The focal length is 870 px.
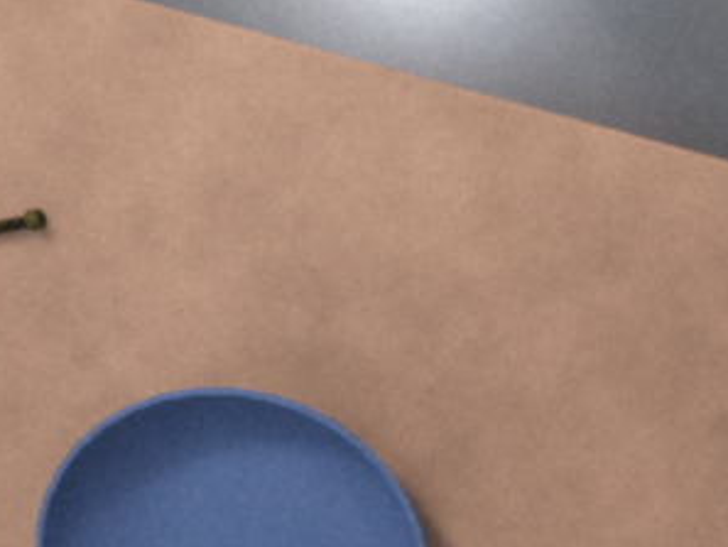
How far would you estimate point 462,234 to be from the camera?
1.272 feet

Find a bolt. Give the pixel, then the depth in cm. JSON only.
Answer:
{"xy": [1, 226], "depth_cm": 41.2}

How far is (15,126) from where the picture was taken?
409 millimetres

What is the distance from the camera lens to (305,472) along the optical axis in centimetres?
41.8

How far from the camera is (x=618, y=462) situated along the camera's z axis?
39.7 centimetres

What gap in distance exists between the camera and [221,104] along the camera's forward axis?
393mm
